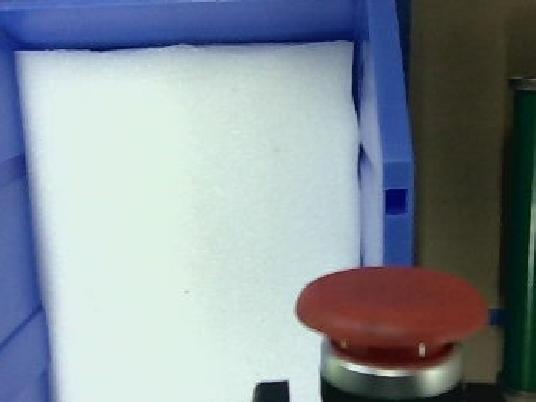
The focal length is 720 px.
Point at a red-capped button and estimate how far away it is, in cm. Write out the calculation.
Position in the image: (377, 311)
Endpoints: (297, 310), (486, 316)
Size in the image = √((486 - 297)² + (316 - 310)²) = 189 px
Actual size ≈ 3.9 cm
Distance = focal length · actual size / size in the image = 720 · 3.9 / 189 = 14.9 cm
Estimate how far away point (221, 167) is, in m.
0.372
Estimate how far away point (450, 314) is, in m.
0.141
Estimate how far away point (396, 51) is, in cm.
29.2
